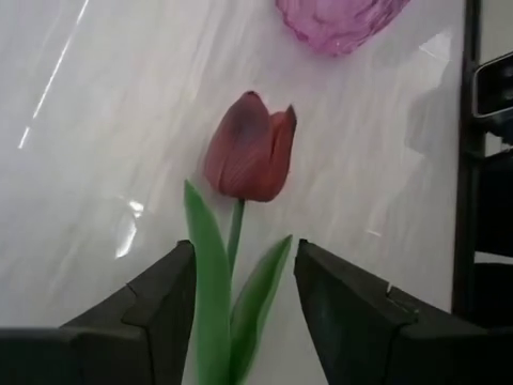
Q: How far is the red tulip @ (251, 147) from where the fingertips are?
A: around 49 millimeters
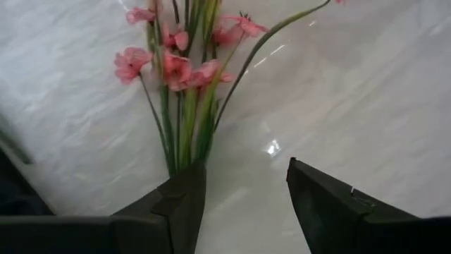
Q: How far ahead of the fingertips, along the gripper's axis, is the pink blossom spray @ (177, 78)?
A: around 100 millimeters
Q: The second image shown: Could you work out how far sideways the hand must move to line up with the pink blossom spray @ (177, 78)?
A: 53 millimeters left
